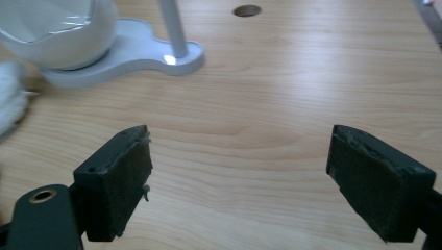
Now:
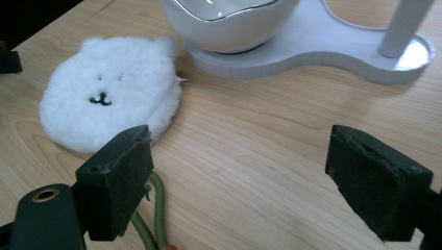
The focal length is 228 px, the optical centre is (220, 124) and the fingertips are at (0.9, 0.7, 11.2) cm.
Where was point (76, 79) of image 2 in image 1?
out of view
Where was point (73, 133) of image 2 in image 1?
out of view
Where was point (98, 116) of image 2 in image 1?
out of view
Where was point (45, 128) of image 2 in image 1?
out of view
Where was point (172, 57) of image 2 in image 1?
[17, 76]
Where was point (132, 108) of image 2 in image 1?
out of view
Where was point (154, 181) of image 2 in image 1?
out of view
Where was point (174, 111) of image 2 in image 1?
[17, 116]
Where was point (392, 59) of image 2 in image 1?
[180, 59]
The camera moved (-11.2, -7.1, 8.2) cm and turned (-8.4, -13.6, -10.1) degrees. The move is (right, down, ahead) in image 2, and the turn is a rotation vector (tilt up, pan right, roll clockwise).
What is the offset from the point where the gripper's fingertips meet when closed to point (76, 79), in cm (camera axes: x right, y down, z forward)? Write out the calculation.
Match in image 1: out of view, so can't triangulate
Depth: about 22.3 cm
Right of the camera: about -14.3 cm
Down from the camera: about -4.5 cm
Offset = (right, down, depth) - fingertips = (-14.3, -4.5, 22.3) - (0.9, 0.7, 11.2) = (-15.2, -5.2, 11.1) cm
Between the fingers? no
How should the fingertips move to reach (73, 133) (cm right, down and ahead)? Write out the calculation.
Match in image 1: out of view, so can't triangulate
Depth: about 19.8 cm
Right of the camera = (x - centre x) * depth / focal length = (73 - 220) * 19.8 / 228 = -12.8 cm
Down from the camera = (y - centre y) * depth / focal length = (133 - 124) * 19.8 / 228 = 0.8 cm
Offset = (right, down, depth) - fingertips = (-12.8, 0.8, 19.8) - (0.9, 0.7, 11.2) = (-13.7, 0.1, 8.6) cm
Between the fingers? no
